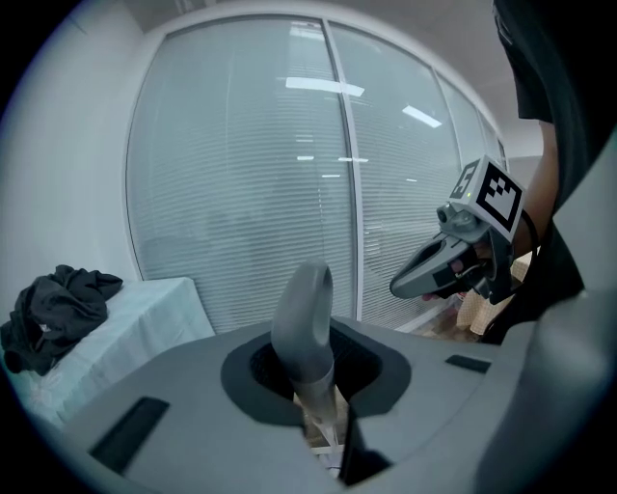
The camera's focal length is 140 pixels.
The z-distance from the camera to pixel (187, 298) is 18.2 in.
Pixel (381, 221) and pixel (435, 163) are 25.4 in apart.
From the viewpoint of this photo, pixel (381, 221) is 27.6 in away.
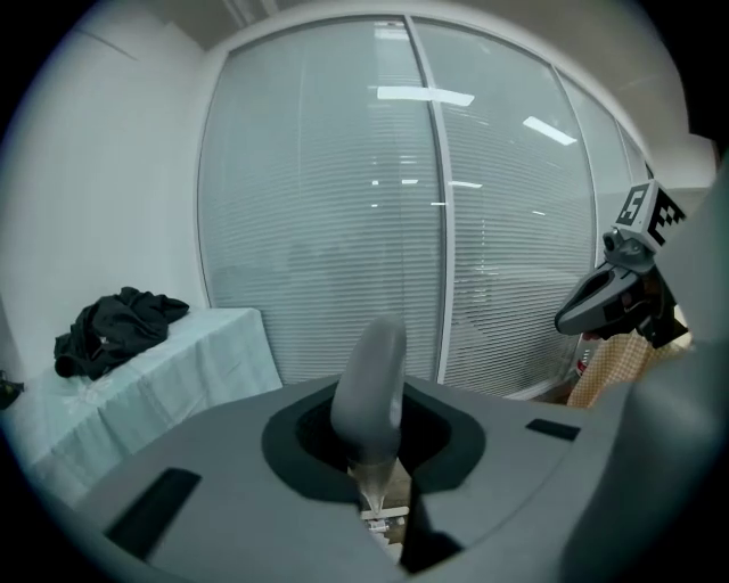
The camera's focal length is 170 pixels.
The z-distance from the camera to pixel (351, 134) is 20.6 in.
Pixel (494, 188) and pixel (243, 208) are 40.9 in apart.
From the viewpoint of this photo, pixel (243, 208) is 23.1 in away.
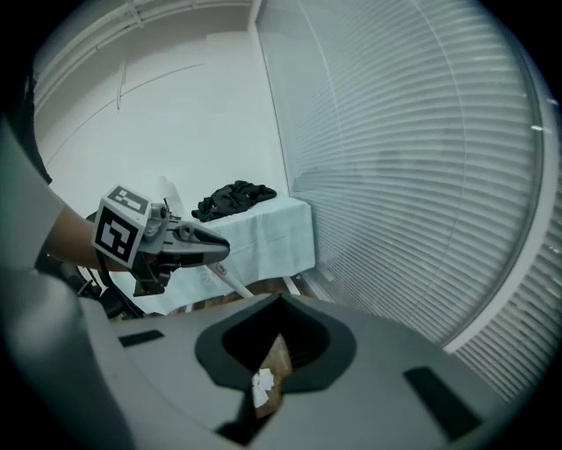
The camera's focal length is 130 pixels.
The z-distance from the camera to pixel (165, 204) is 34.7 in.
Pixel (361, 193) and pixel (362, 243) are 7.5 in apart.
From the viewpoint of this photo, pixel (263, 131) is 40.0 in away.
